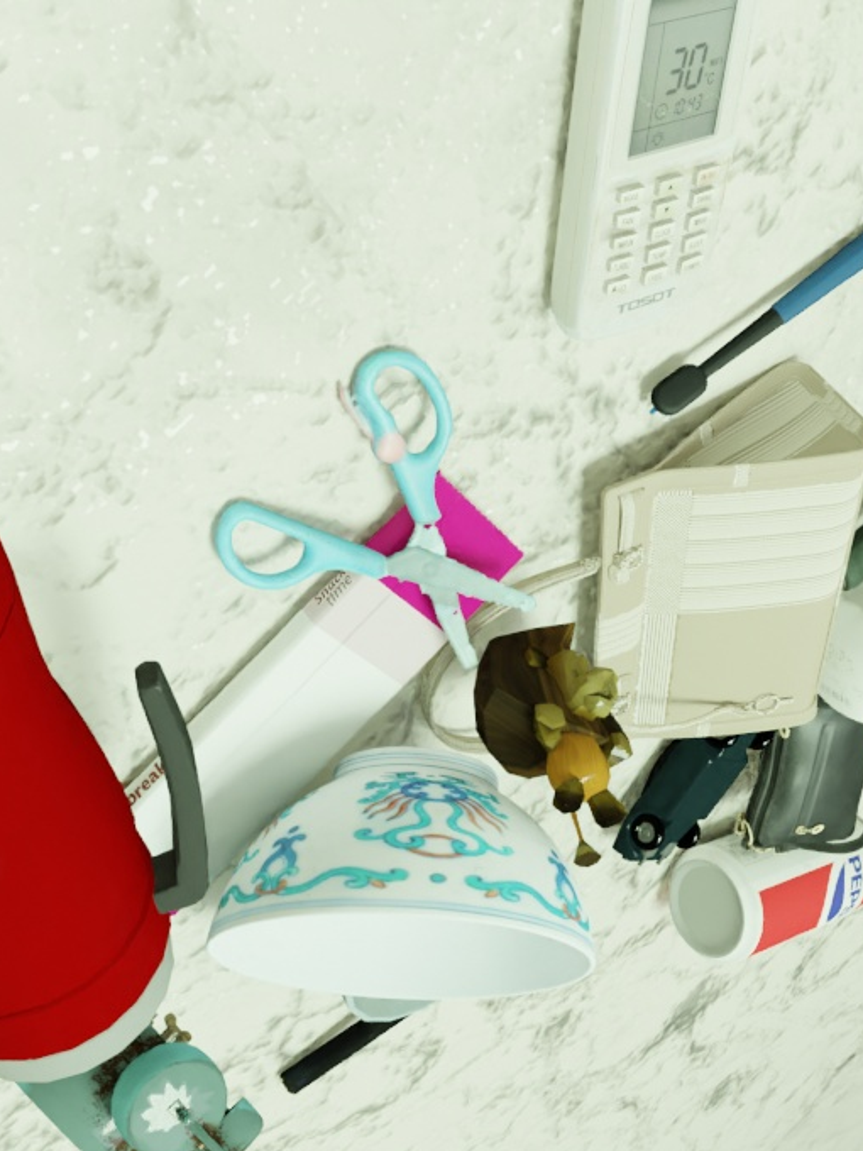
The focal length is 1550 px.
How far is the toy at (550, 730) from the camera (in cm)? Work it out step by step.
Endpoints: (490, 641), (624, 813)
Physical size ≈ 8.4 cm
Apparent size = √((624 − 490)² + (813 − 641)²) = 218 px
Depth = focal length × physical size / apparent size = 1550 × 8.4 / 218 = 59.7 cm
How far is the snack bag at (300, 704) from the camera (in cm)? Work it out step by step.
Endpoints: (482, 513), (154, 853)
Physical size ≈ 17.5 cm
Apparent size = √((482 − 154)² + (853 − 513)²) = 472 px
Depth = focal length × physical size / apparent size = 1550 × 17.5 / 472 = 57.5 cm
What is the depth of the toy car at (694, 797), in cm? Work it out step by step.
Endpoints: (615, 849), (771, 735)
Physical size ≈ 10.1 cm
Apparent size = √((771 − 615)² + (849 − 735)²) = 193 px
Depth = focal length × physical size / apparent size = 1550 × 10.1 / 193 = 81.1 cm
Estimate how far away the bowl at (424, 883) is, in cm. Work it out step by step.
Endpoints: (206, 946), (595, 946)
Physical size ≈ 14.9 cm
Apparent size = 595 − 206 = 389 px
Depth = focal length × physical size / apparent size = 1550 × 14.9 / 389 = 59.4 cm
